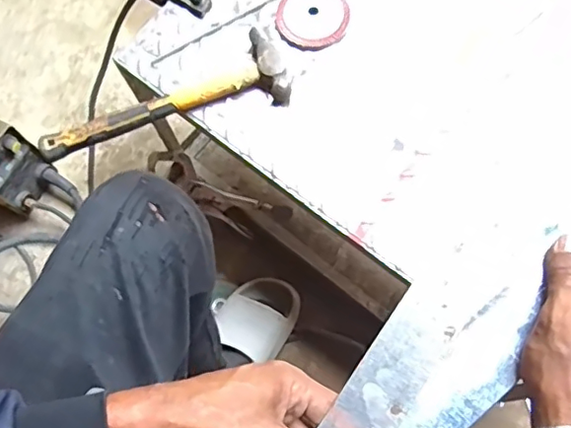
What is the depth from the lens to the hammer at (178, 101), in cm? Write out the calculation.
Edges: (38, 139), (291, 76)
Real size across the view ≈ 32.1 cm
Size in the image = √((291 − 38)² + (139 − 76)²) = 261 px
Focal length ≈ 560 px
Depth = focal length × real size ÷ size in the image = 560 × 32.1 ÷ 261 = 68.9 cm
